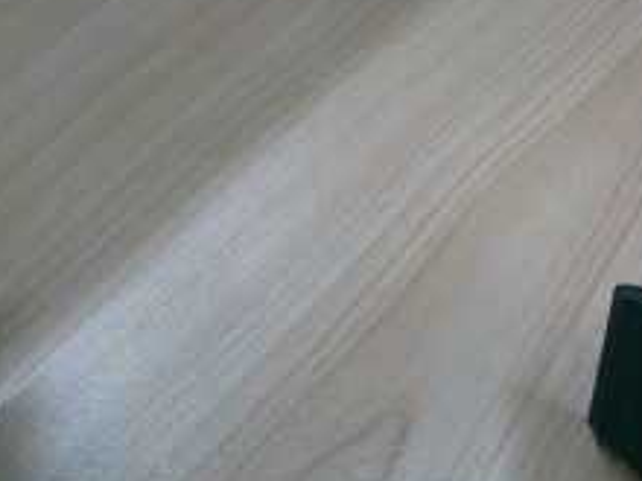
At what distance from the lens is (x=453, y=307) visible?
0.469 feet

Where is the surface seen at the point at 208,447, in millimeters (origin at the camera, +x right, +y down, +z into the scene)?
(-22, 40, 118)

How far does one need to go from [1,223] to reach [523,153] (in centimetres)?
13.3

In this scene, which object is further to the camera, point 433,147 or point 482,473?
point 433,147

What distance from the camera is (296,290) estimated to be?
141mm

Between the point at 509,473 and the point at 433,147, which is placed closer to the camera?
the point at 509,473

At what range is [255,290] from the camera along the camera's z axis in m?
0.140

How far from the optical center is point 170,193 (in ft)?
0.504

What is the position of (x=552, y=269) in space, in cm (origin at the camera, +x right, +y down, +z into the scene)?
(5.2, 0.7, 15.2)

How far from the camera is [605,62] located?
7.92 inches

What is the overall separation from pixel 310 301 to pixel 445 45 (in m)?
0.102

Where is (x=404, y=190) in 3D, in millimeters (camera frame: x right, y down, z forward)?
(20, -12, 160)

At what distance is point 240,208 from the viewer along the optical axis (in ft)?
0.503

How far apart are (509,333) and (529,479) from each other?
1.20 inches

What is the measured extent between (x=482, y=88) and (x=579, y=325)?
77mm

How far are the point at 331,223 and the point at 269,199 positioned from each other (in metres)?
0.016

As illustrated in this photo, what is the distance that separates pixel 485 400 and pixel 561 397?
1.5cm

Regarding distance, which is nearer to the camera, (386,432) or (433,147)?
(386,432)

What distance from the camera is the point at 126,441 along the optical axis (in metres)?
0.116

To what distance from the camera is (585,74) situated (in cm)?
19.7

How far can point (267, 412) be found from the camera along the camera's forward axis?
0.124m
